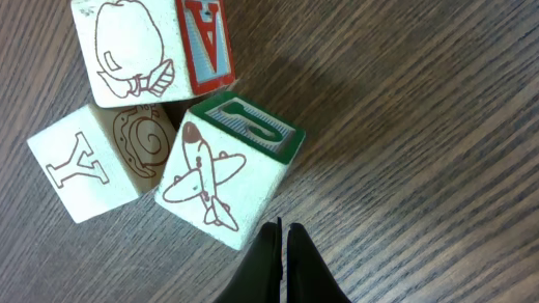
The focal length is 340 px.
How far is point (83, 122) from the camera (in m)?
0.093
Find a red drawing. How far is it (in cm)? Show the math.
Pixel: (136, 73)
Endpoints: (128, 0), (138, 95)
Apparent size = sqrt((138 - 128)^2 + (95 - 0)^2) = 96 px
True size ≈ 2.3 cm
Depth = focal length * true size / apparent size = 340 * 2.3 / 96 = 8.1 cm
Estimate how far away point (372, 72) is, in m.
0.101
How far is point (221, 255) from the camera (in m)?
0.132
